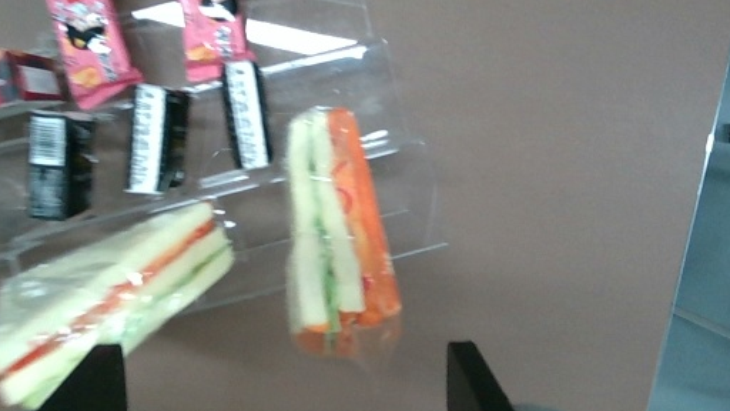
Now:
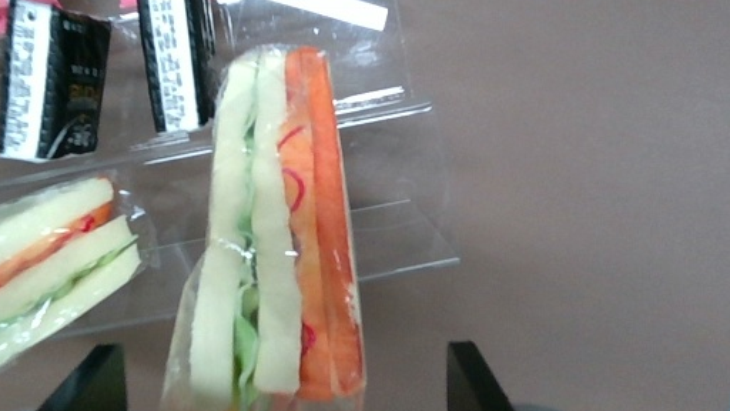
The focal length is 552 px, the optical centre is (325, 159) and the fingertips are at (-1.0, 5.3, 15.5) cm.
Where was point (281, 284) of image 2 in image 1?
[346, 255]
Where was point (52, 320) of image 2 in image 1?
[188, 295]
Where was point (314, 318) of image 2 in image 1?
[368, 273]
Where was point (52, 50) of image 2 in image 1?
[165, 118]
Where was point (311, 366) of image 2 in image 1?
[370, 298]
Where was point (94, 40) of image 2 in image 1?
[184, 107]
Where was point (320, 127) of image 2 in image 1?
[356, 161]
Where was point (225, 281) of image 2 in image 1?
[313, 255]
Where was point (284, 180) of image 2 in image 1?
[338, 195]
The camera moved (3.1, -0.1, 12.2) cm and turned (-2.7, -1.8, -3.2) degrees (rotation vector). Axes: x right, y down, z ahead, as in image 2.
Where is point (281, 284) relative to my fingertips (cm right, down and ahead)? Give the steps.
In image 1: (346, 255)
Lens distortion: small
With the camera's turn undone = (346, 255) rotated by (2.7, 1.8, 3.2) degrees = (359, 230)
Disparity in x = 359 − 281 = 78 px
Pixels from centre = 359 − 325 = 34 px
Depth = (focal length × move right − pixels from centre × move ahead) ÷ disparity = (552 × 3.1 − 34 × 12.2) ÷ 78 = (1711.2 − 414.8) ÷ 78 = 1296.4 ÷ 78 = 16.6 cm
Right of the camera = (x − centre x) × depth ÷ focal length = (281 − 325) × 16.6 ÷ 552 = -1.3 cm
Down from the camera = (y − centre y) × depth ÷ focal length = (284 − 159) × 16.6 ÷ 552 = 3.8 cm
Offset = (right, down, depth) − fingertips = (-1.3, 3.8, 16.6) − (-1.0, 5.3, 15.5) = (-0.3, -1.5, 1.1) cm
Between the fingers? maybe
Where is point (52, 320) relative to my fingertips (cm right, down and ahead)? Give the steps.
In image 1: (188, 295)
Lens distortion: small
With the camera's turn undone = (188, 295) rotated by (2.7, 1.8, 3.2) degrees = (201, 260)
Disparity in x = 201 − 52 = 149 px
Pixels from centre = 201 − 325 = -124 px
Depth = (focal length × move right − pixels from centre × move ahead) ÷ disparity = (552 × 3.1 − (-124) × 12.2) ÷ 149 = (1711.2 − (-1512.8)) ÷ 149 = 3224 ÷ 149 = 21.6 cm
Right of the camera ≈ -10.8 cm
Down from the camera ≈ 6.4 cm
Offset = (right, down, depth) − fingertips = (-10.8, 6.4, 21.6) − (-1.0, 5.3, 15.5) = (-9.8, 1.1, 6.1) cm
Between the fingers? no
